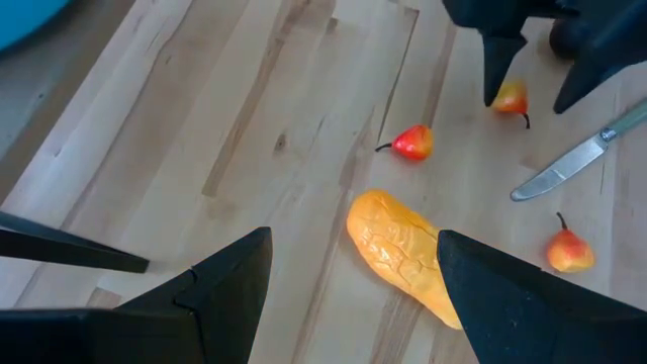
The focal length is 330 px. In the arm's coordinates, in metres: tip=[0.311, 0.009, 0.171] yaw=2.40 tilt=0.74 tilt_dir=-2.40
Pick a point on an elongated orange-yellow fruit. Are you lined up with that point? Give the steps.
Elongated orange-yellow fruit: pixel (405, 257)
Where the gripper would land if it went straight down: (323, 287)
Error right in the picture ≈ 0.052 m
Error up in the picture ≈ 0.015 m
Picture right, in the arm's axes = (cos(yaw), sin(yaw)) = (cos(2.40), sin(2.40)) = (-0.737, 0.675)
Picture up, in the arm's axes = (-sin(yaw), cos(yaw)) = (-0.675, -0.737)
Move = error right × picture right + error up × picture up = 0.052 × (-0.737, 0.675) + 0.015 × (-0.675, -0.737) = (-0.048, 0.024) m
Goal = tip + move = (0.311, 0.009) + (-0.048, 0.024) = (0.263, 0.033) m
Length of the move = √((-0.048)² + 0.024²) = 0.054 m
Lined up (within 0.02 m)? 0.054 ≥ 0.02, so no
